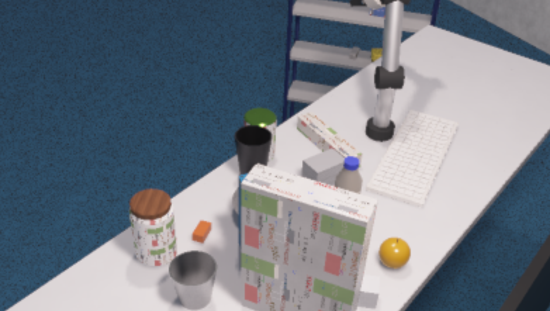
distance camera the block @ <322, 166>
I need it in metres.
1.34
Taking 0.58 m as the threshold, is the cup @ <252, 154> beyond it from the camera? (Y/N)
Y
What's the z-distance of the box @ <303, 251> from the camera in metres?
0.95
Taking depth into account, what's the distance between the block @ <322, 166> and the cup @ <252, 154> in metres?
0.16
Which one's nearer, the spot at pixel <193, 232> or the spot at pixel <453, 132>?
spot at pixel <193, 232>
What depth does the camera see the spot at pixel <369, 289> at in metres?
1.08
